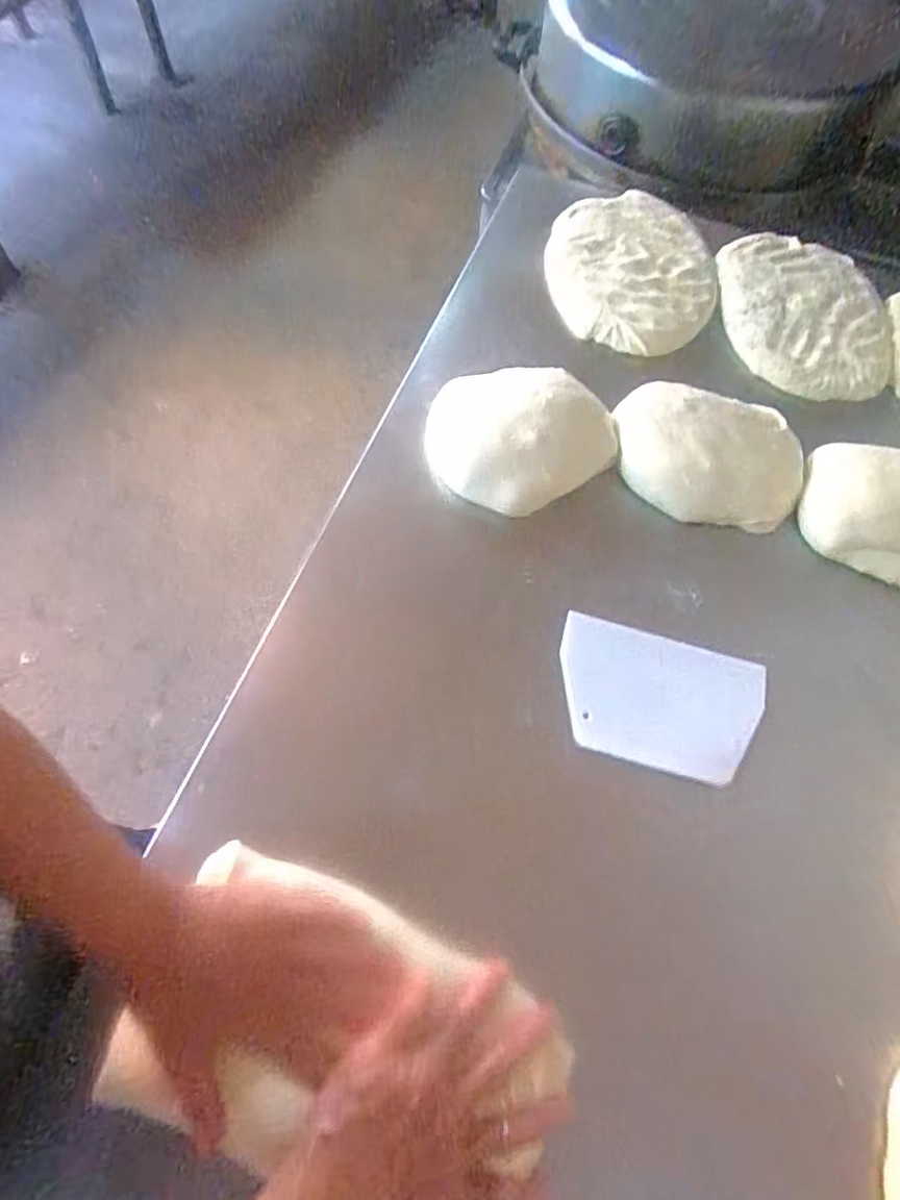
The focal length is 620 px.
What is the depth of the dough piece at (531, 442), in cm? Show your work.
Edge pixels: (422, 442), (618, 442)
Physical size ≈ 20.7 cm
Size in the image = 618 − 422 = 196 px
Depth = focal length × physical size / size in the image = 620 × 20.7 / 196 = 65.5 cm
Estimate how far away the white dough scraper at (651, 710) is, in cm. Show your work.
Edge pixels: (559, 661), (762, 719)
Physical size ≈ 19.0 cm
Size in the image = √((762 − 559)² + (719 − 661)²) = 211 px
Depth = focal length × physical size / size in the image = 620 × 19.0 / 211 = 55.8 cm
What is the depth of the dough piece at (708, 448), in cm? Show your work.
Edge pixels: (612, 417), (804, 470)
Physical size ≈ 21.4 cm
Size in the image = √((804 − 612)² + (470 − 417)²) = 199 px
Depth = focal length × physical size / size in the image = 620 × 21.4 / 199 = 66.7 cm
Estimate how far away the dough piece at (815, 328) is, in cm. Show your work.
Edge pixels: (720, 314), (889, 316)
Physical size ≈ 21.6 cm
Size in the image = √((889 − 720)² + (316 − 314)²) = 169 px
Depth = focal length × physical size / size in the image = 620 × 21.6 / 169 = 79.2 cm
